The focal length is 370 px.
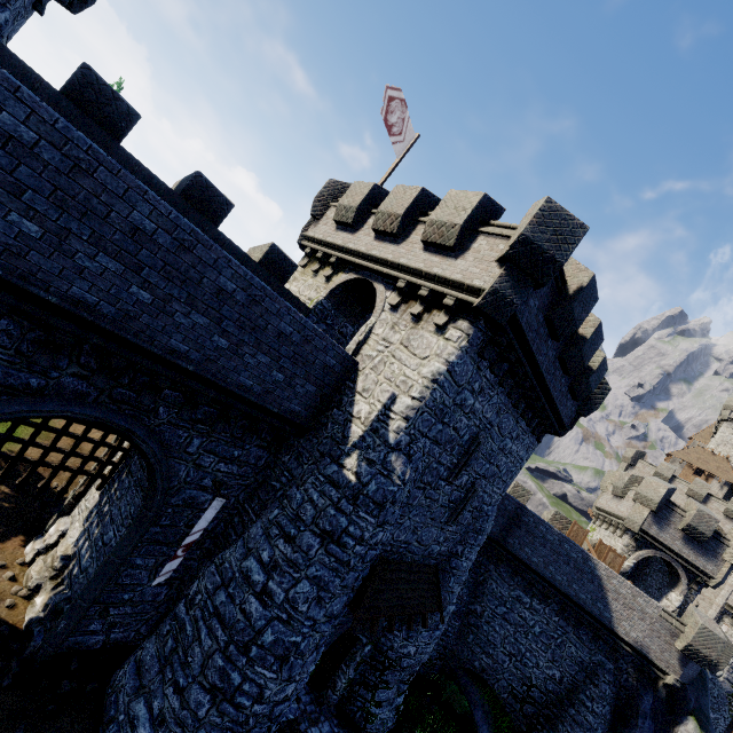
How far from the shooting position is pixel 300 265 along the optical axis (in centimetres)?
1586

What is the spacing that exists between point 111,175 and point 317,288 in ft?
28.9

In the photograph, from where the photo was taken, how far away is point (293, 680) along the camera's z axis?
9.13 metres

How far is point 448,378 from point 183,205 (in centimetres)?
868

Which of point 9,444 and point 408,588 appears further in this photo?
point 9,444

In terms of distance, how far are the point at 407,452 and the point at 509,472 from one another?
26.1ft

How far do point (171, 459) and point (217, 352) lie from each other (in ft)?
10.8

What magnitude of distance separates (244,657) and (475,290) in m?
10.6

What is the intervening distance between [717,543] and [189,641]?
3009 cm

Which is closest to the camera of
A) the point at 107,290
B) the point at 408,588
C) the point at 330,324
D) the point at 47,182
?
the point at 47,182

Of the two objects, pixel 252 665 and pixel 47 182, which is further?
pixel 252 665

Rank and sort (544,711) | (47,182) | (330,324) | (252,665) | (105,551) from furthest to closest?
(544,711), (330,324), (105,551), (252,665), (47,182)

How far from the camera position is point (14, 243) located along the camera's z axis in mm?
5805

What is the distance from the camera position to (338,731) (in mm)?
13070

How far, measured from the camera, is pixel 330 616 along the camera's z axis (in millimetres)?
9352

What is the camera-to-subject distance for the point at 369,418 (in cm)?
1037

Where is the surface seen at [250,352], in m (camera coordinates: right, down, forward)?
(-2.88, -0.35, 9.08)

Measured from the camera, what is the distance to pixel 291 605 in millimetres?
8930

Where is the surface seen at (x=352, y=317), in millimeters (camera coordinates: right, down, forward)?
(-598, -2032, 15297)

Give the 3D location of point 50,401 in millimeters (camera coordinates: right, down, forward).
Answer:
(-6252, 692, 7262)

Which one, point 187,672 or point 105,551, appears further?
point 105,551

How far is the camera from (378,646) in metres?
14.3

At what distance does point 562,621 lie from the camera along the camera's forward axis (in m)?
20.4
